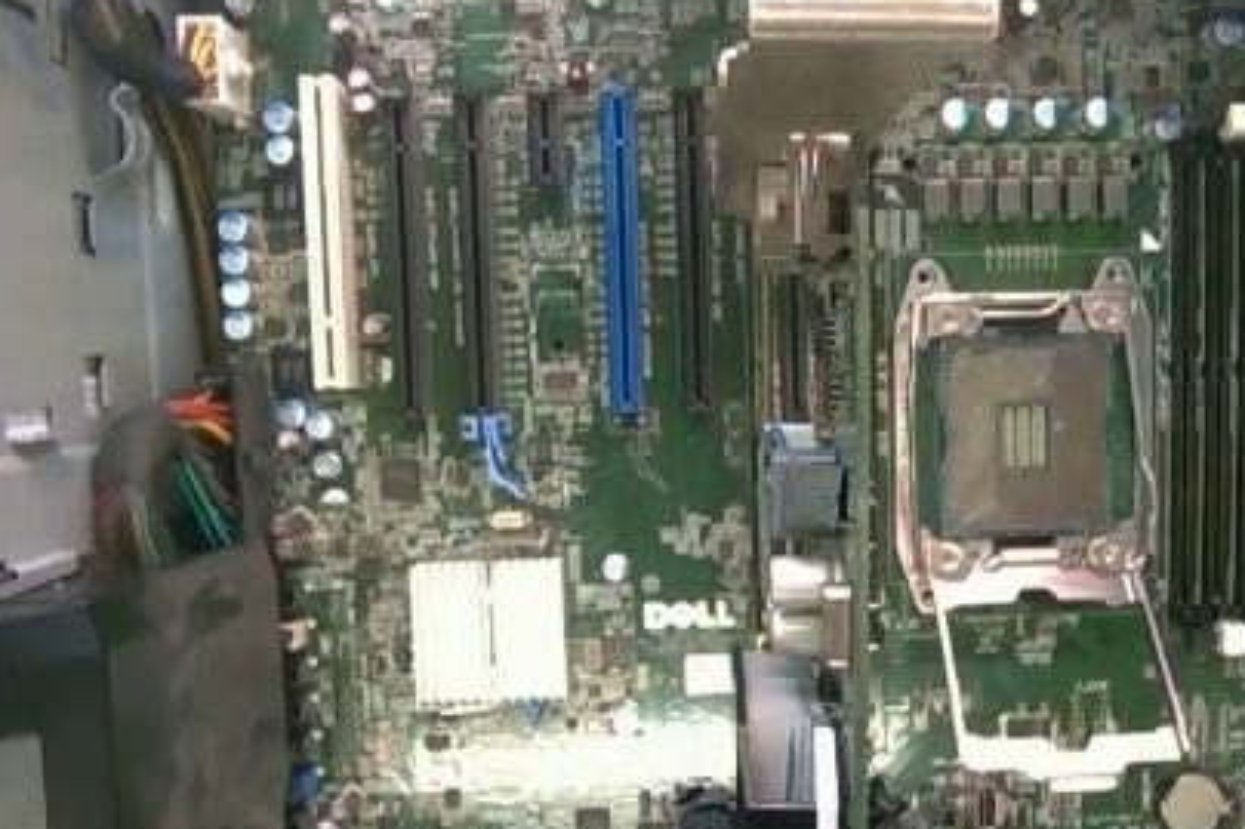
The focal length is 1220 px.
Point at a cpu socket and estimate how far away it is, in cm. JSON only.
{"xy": [1021, 386], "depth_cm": 35.4}
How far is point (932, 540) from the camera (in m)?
0.35
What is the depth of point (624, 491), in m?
0.35
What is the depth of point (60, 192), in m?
0.28
